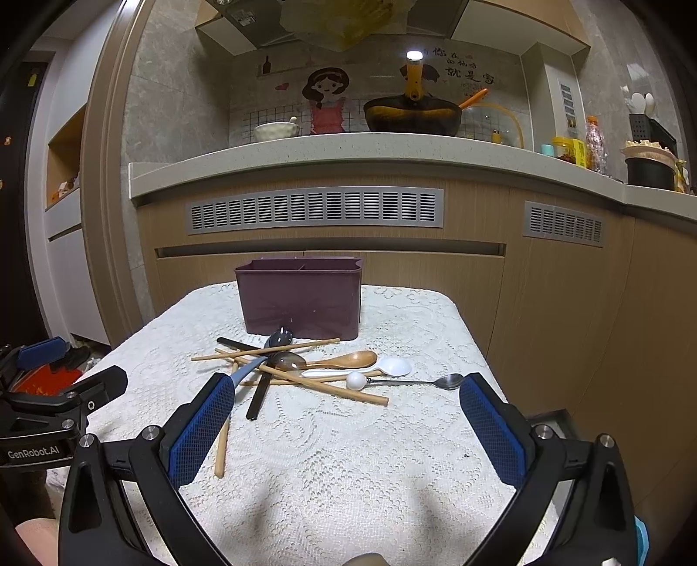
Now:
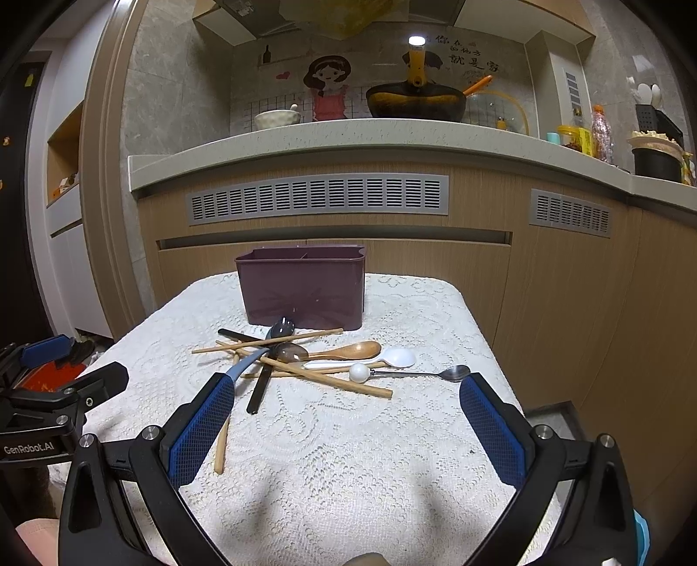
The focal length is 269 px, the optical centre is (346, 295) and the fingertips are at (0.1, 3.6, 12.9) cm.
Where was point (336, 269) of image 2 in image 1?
[333, 280]
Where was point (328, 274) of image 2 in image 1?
[325, 285]
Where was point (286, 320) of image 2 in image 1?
[284, 330]
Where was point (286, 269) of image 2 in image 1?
[285, 280]
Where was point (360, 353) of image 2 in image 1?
[357, 362]
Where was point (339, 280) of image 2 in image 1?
[336, 291]
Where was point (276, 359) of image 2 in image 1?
[274, 367]
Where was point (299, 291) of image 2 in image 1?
[297, 302]
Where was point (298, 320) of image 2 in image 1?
[296, 329]
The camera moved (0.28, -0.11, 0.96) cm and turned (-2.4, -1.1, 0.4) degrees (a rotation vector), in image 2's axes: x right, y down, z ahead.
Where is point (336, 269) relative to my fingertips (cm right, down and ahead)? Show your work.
In image 1: (333, 280)
Lens distortion: small
With the camera's turn undone = (333, 280) rotated by (2.4, 1.1, -0.4) degrees = (338, 269)
Disparity in x = 338 - 336 = 2 px, too small to triangulate
Depth by eye ~ 35.1 cm
Right of the camera = (x - centre x) * depth / focal length = (336 - 346) * 35.1 / 269 = -1.3 cm
Down from the camera = (y - centre y) * depth / focal length = (269 - 295) * 35.1 / 269 = -3.4 cm
Offset = (right, down, depth) - fingertips = (-1.3, -3.4, 35.1) - (0.1, 3.6, 12.9) = (-1.4, -7.0, 22.2) cm
Between the fingers? no
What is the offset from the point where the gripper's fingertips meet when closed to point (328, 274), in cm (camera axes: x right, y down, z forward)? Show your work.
In image 1: (325, 285)
Lens distortion: small
With the camera's turn undone = (325, 285) rotated by (2.4, 1.1, -0.4) degrees = (330, 274)
Disparity in x = 330 - 328 = 2 px, too small to triangulate
Depth by eye ~ 35.4 cm
Right of the camera = (x - centre x) * depth / focal length = (328 - 346) * 35.4 / 269 = -2.4 cm
Down from the camera = (y - centre y) * depth / focal length = (274 - 295) * 35.4 / 269 = -2.8 cm
Offset = (right, down, depth) - fingertips = (-2.4, -2.8, 35.4) - (0.1, 3.6, 12.9) = (-2.5, -6.4, 22.5) cm
Between the fingers? no
